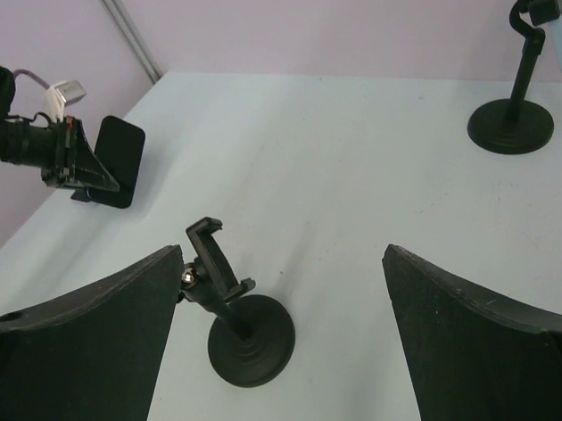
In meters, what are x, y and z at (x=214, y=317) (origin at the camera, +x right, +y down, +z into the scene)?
(-0.090, 0.145, 0.474)

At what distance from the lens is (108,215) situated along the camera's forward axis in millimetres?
665

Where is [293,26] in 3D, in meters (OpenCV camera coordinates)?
(0.026, -0.363, 0.686)

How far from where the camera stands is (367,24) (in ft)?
2.034

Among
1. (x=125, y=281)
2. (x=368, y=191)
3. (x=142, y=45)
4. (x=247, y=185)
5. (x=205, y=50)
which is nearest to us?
(x=125, y=281)

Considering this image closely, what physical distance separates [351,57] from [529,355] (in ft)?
2.333

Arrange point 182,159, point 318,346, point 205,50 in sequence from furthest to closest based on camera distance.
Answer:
point 205,50
point 182,159
point 318,346

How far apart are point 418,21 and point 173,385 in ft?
2.186

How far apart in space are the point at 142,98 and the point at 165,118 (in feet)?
0.488

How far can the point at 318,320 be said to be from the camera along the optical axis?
431mm

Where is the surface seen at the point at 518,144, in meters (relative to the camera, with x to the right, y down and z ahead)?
(0.340, -0.094, 0.490)

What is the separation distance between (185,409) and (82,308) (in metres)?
0.398

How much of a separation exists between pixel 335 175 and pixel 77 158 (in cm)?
39.9

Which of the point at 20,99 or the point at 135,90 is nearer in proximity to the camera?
the point at 20,99

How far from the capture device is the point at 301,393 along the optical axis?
15.25 inches

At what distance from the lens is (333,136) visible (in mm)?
623

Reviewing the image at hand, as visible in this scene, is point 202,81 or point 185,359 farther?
point 202,81

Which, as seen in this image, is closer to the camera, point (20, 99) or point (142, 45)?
point (20, 99)

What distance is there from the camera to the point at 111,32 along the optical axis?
0.854m

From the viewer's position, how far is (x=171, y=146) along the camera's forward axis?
0.742 m

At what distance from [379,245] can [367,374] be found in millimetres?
165

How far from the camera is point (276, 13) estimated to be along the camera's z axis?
67.9 centimetres

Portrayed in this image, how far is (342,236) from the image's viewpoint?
0.494m
